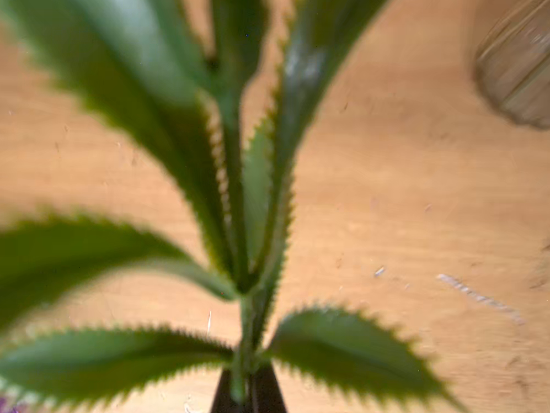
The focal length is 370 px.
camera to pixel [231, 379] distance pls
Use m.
Pixel [231, 379] sits about 0.088m away.
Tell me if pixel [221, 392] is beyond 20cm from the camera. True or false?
false
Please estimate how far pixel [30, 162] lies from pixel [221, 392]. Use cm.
It's about 38.4cm.
